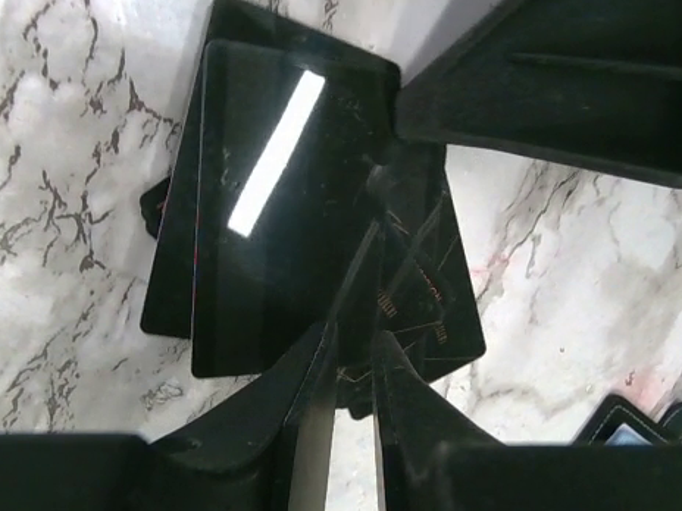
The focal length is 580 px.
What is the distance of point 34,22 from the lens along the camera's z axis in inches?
5.21

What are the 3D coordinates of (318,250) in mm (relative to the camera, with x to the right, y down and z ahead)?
(-6, -1, 161)

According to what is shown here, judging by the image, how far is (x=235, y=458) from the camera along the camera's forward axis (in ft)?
0.216

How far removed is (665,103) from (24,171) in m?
0.149

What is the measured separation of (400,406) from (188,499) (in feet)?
0.166

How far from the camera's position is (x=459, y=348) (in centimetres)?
19.2

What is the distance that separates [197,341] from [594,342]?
15.4 cm

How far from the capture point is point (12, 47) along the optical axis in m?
0.132

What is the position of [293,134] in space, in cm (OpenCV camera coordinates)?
(-1.2, -3.2, 15.2)

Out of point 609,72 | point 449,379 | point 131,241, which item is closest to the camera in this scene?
point 609,72

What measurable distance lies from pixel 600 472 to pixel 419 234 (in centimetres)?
14.4

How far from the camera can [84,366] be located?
0.155 metres

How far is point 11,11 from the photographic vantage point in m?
0.130

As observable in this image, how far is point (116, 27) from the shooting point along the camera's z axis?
13.8 cm

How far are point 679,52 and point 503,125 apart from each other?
0.138ft

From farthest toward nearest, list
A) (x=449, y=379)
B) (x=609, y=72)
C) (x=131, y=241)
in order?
(x=449, y=379)
(x=131, y=241)
(x=609, y=72)

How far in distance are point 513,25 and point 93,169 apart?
107mm

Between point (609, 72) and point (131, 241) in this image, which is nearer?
point (609, 72)

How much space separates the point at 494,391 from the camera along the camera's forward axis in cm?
20.9

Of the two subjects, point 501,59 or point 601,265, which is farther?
point 601,265

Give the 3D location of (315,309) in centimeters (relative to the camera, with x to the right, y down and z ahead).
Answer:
(-0.7, 1.5, 16.4)

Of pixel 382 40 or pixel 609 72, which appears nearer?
pixel 609 72

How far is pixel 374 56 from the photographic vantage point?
15.8 centimetres
